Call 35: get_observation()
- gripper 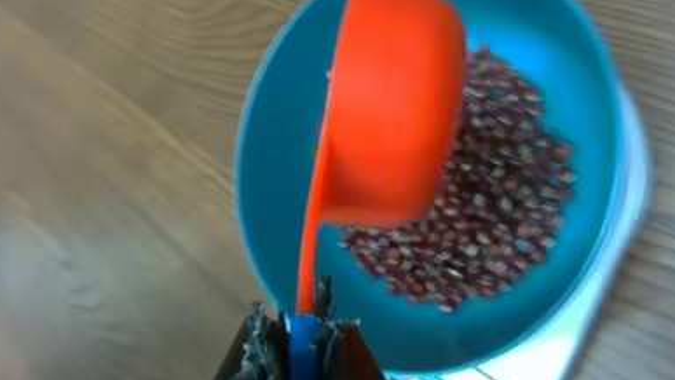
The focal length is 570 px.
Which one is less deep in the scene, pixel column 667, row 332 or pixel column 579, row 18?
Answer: pixel column 579, row 18
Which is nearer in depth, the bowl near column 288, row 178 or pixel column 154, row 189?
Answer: bowl near column 288, row 178
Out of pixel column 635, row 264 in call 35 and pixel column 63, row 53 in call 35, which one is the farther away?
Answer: pixel column 63, row 53 in call 35
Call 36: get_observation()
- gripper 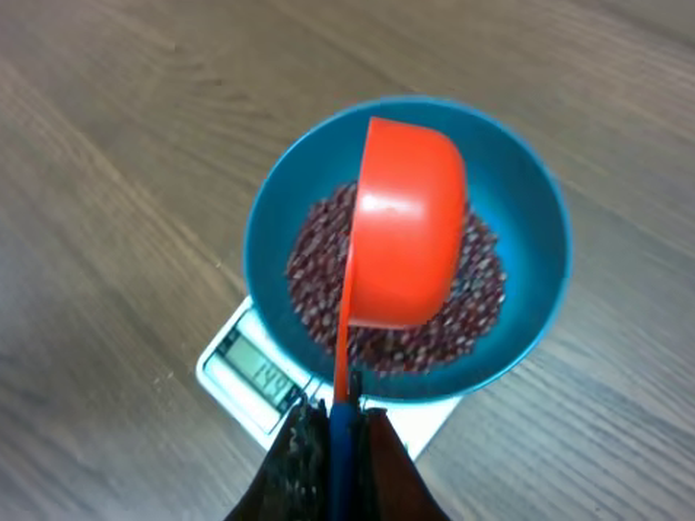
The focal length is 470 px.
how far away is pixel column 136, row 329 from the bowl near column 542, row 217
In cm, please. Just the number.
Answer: 29.8
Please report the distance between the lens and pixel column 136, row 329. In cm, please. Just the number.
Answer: 36.3
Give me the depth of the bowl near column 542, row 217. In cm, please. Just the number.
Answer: 24.9
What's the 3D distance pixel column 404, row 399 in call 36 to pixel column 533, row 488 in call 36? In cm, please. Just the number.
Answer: 12.8
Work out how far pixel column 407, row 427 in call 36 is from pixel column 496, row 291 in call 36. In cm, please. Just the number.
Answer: 9.9
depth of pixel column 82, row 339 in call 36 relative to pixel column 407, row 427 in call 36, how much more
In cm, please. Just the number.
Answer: 7.9
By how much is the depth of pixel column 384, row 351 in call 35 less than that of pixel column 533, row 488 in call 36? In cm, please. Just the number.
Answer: 5.8
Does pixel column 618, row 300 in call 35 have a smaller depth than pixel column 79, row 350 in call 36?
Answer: Yes
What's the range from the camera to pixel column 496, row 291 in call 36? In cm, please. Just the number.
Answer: 28.1
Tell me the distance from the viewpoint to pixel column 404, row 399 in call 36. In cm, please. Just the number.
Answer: 22.6
